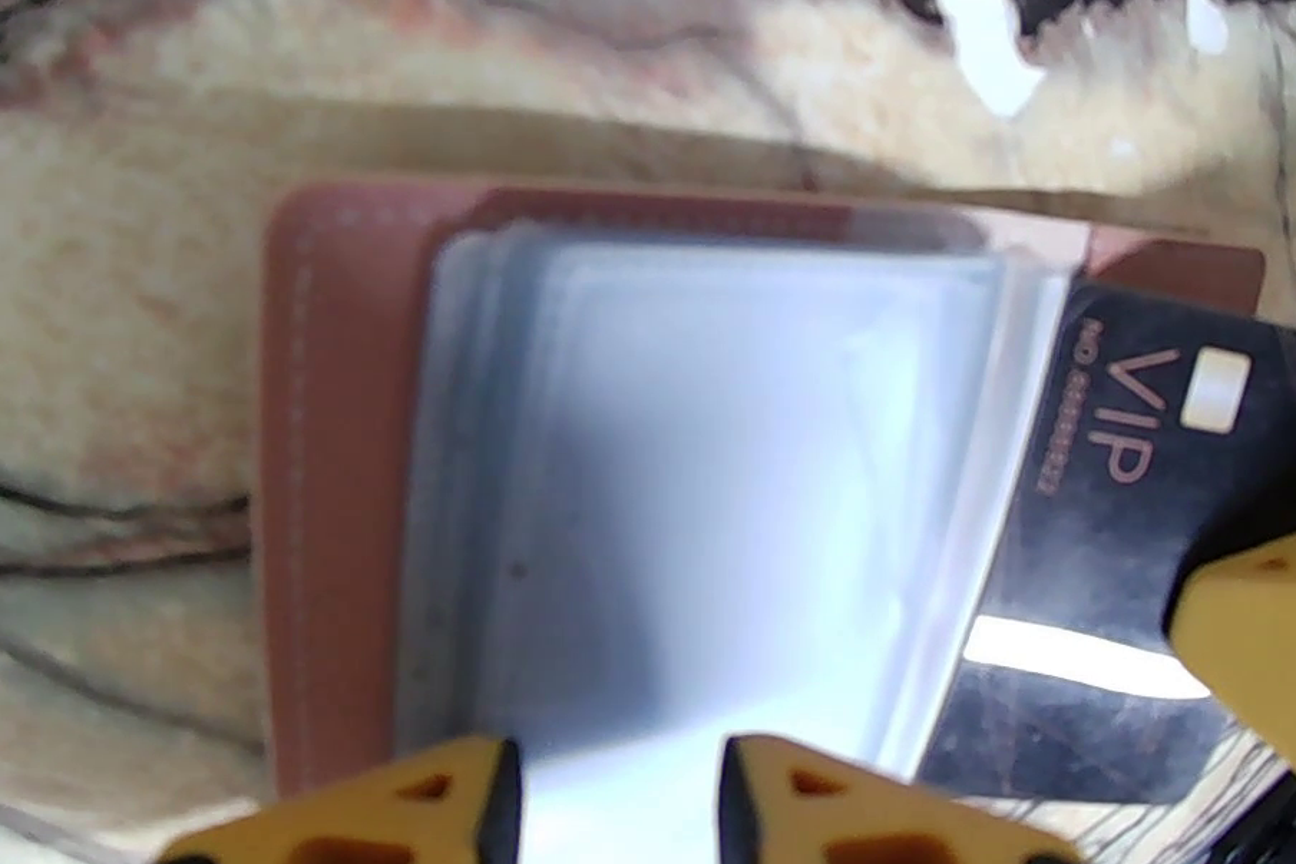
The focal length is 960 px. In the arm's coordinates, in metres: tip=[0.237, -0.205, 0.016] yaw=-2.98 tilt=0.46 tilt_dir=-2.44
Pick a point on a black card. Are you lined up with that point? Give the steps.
Black card: pixel (1124, 513)
Spot straight below the gripper: (552, 709)
Error right in the picture ~ 0.082 m
Error up in the picture ~ 0.009 m
Picture right, in the arm's axes = (cos(yaw), sin(yaw)) = (cos(-2.98), sin(-2.98)) = (-0.987, -0.161)
Picture up, in the arm's axes = (-sin(yaw), cos(yaw)) = (0.161, -0.987)
Move = error right * picture right + error up * picture up = 0.082 * (-0.987, -0.161) + 0.009 * (0.161, -0.987) = (-0.079, -0.022) m
Goal = tip + move = (0.237, -0.205) + (-0.079, -0.022) = (0.158, -0.227) m
Length of the move = sqrt((-0.079)**2 + (-0.022)**2) = 0.082 m
Lined up (within 0.02 m)? 0.082 >= 0.02, so no
